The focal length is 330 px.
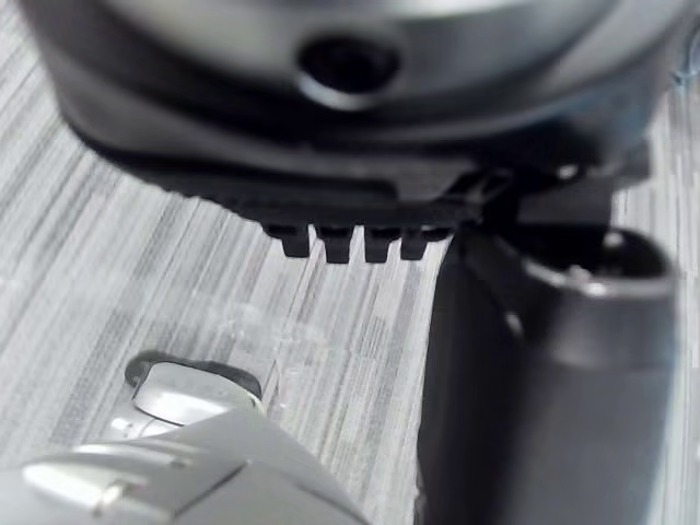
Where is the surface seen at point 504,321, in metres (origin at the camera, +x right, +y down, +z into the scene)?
(0.018, 0.005, 0.042)

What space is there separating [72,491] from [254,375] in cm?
46.7

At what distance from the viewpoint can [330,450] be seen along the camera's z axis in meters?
0.582

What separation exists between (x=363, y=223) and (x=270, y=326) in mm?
535

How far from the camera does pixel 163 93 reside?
39mm

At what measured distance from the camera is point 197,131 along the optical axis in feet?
0.139

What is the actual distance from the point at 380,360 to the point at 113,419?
0.433 meters

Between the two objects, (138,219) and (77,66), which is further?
(138,219)

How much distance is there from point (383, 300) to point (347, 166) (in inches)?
23.19

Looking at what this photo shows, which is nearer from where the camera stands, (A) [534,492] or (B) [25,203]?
(A) [534,492]

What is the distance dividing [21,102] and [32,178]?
5.17 inches

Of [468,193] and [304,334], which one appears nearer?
[468,193]

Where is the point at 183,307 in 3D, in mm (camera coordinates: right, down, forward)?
(-298, 45, 537)

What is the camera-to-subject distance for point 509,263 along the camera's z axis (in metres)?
0.044

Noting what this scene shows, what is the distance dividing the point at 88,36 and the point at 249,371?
57.3cm

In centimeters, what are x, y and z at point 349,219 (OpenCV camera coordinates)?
(-0.3, -1.2, 6.3)

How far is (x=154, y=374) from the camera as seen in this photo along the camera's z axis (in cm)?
50.2

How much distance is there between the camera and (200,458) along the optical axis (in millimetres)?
126

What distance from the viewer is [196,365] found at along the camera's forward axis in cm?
53.2

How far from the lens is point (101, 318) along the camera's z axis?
50.5cm

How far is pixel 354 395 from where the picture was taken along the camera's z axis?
0.601 metres
